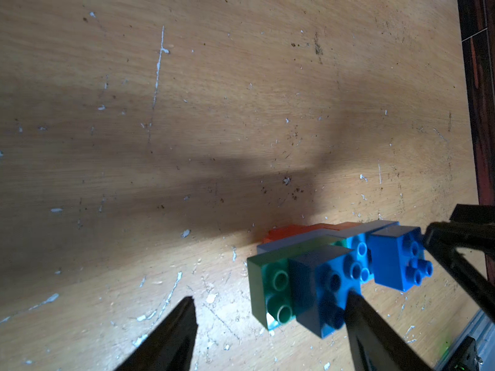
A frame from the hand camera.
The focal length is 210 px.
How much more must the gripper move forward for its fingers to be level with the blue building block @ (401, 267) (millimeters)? approx. 29mm
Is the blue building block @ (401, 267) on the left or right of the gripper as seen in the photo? right
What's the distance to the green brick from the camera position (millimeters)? approx. 99mm
